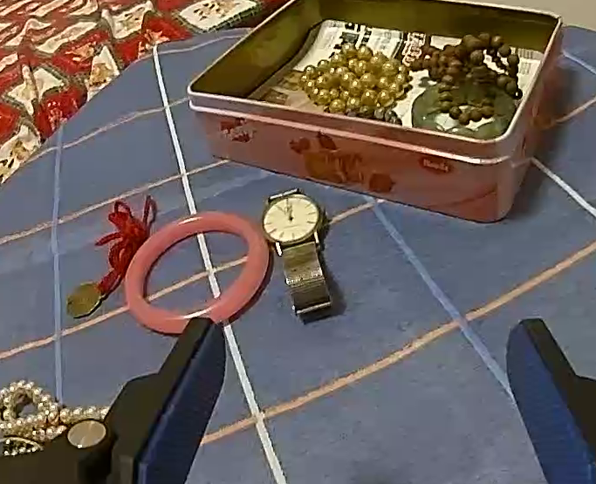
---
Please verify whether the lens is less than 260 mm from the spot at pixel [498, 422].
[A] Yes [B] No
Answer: A
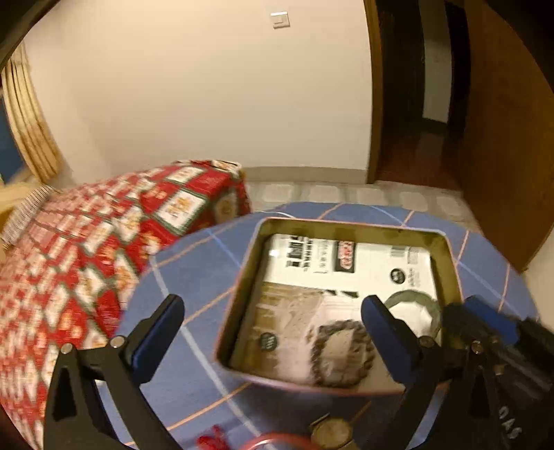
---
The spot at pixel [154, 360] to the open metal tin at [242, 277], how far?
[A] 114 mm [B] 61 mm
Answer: A
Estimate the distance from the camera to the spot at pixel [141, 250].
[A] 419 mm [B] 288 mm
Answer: B
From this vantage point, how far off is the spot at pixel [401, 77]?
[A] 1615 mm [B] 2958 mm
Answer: A
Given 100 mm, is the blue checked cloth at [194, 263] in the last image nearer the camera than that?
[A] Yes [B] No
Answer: B
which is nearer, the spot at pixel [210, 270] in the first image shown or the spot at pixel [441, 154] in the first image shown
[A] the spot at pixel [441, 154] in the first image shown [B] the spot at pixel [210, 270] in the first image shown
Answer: A
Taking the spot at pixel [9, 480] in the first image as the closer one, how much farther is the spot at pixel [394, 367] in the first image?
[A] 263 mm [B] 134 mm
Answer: B
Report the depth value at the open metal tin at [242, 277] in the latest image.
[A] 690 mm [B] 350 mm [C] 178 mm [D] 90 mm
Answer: C
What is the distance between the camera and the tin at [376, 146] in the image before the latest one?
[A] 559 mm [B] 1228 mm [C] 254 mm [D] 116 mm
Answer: C
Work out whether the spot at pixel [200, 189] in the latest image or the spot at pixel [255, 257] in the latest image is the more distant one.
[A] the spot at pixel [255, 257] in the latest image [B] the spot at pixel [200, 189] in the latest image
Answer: B
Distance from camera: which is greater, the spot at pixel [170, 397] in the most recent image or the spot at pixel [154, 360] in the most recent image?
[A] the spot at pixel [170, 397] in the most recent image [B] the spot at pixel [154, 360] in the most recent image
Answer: A
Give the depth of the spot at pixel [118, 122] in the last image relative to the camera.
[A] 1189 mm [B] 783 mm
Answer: A
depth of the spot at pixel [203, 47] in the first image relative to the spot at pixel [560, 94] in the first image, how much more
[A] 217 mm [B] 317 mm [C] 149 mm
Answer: C
